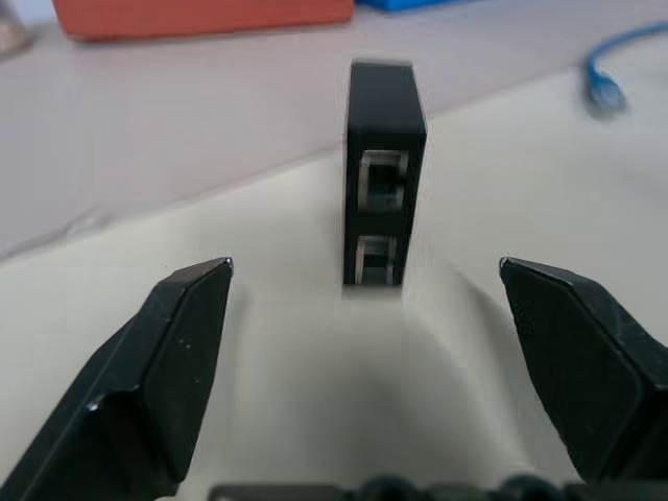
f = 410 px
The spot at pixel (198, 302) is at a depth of 8 cm.
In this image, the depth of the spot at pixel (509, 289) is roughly 10 cm.
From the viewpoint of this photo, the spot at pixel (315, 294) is 12 cm away.
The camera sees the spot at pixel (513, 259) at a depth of 10 cm.
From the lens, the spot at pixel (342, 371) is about 10 cm away.
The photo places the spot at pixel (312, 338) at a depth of 11 cm.
